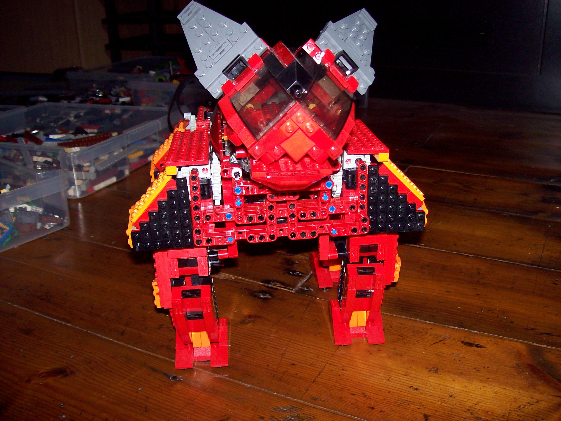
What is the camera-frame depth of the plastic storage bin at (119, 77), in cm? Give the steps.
Edges: (69, 85), (184, 64)
Real size across the view ≈ 37.3 cm
Size in the image = √((184 - 69)² + (85 - 64)²) = 117 px
Focal length ≈ 580 px
Distance from the camera = focal length × real size / size in the image = 580 × 37.3 / 117 = 184.9 cm
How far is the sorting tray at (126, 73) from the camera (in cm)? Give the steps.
Edges: (70, 89), (186, 66)
Real size across the view ≈ 37.7 cm
Size in the image = √((186 - 70)² + (89 - 66)²) = 118 px
Distance from the camera = focal length × real size / size in the image = 580 × 37.7 / 118 = 185.3 cm
